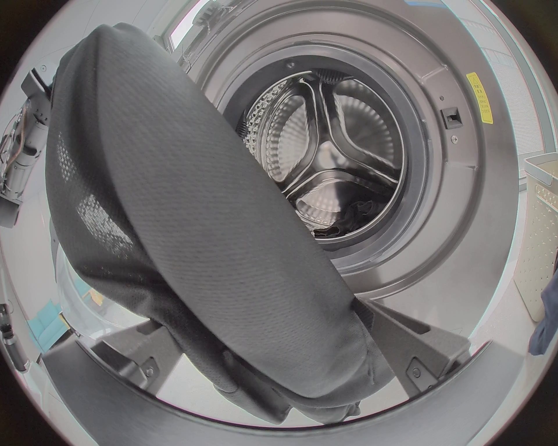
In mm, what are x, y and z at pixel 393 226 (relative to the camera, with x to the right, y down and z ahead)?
(133, 3, 151)

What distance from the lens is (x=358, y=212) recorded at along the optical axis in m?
0.315

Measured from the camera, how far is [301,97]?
0.375m

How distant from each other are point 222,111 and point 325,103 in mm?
314

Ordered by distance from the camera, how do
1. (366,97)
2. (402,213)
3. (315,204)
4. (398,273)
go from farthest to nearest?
(315,204) > (366,97) > (398,273) > (402,213)

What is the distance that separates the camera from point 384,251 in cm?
16.7

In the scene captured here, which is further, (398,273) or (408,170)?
(398,273)

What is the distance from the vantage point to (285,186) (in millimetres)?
531

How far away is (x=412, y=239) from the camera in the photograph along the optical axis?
0.485 feet

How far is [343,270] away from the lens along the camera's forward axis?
0.679 feet

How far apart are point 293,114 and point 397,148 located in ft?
1.064

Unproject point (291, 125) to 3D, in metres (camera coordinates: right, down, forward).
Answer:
(0.036, -0.314, 0.431)

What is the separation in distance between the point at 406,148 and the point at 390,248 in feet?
0.398

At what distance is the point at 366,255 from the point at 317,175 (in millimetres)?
328

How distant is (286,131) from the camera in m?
0.449

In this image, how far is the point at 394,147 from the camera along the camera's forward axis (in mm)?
325

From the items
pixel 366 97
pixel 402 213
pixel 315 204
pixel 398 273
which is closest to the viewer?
pixel 402 213

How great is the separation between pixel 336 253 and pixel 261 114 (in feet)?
1.526

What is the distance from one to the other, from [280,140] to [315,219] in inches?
11.78

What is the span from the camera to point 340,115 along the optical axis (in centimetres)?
34.3

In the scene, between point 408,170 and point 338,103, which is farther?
point 338,103

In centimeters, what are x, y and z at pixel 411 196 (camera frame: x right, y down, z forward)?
(14.0, -2.8, 12.8)

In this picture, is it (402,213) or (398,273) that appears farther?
(398,273)
